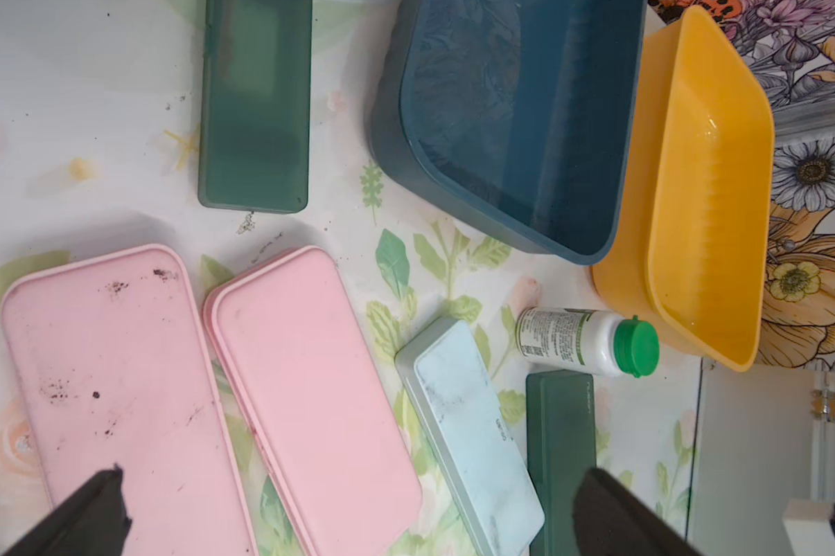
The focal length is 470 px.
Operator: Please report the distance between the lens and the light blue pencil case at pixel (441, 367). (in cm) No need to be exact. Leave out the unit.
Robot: 35
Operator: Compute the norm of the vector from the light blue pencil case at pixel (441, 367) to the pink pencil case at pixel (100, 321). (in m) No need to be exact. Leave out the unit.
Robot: 0.23
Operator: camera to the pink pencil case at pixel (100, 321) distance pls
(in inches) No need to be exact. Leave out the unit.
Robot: 9
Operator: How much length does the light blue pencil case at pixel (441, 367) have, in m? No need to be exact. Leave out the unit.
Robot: 0.20
